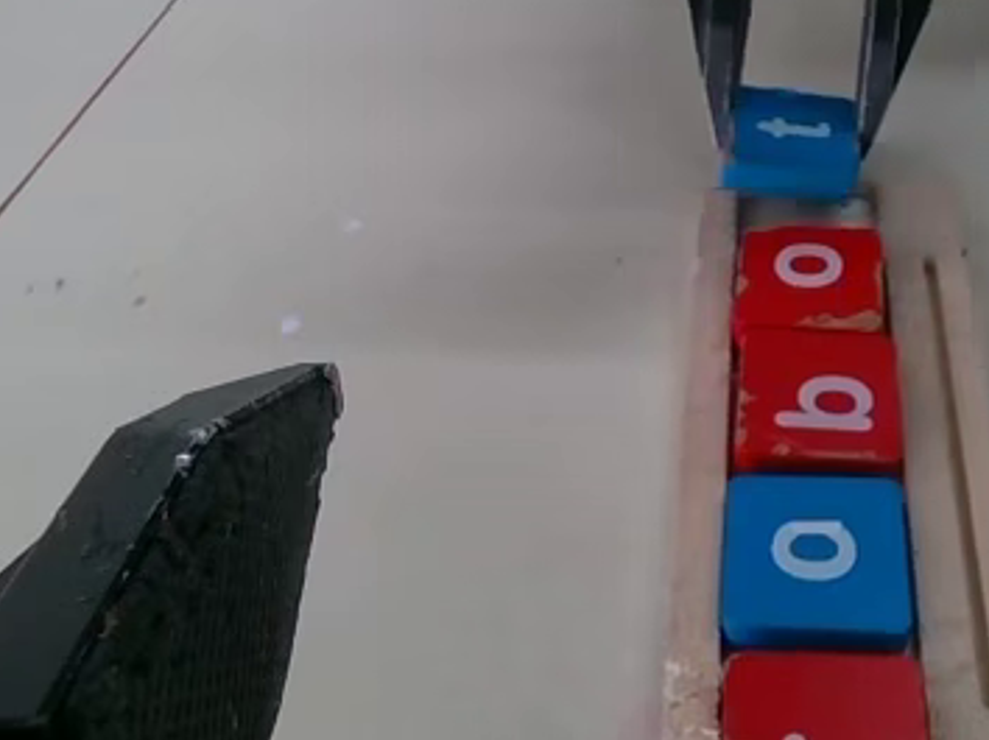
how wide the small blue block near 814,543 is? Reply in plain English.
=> Edge to edge, the small blue block near 814,543 spans 32 mm.
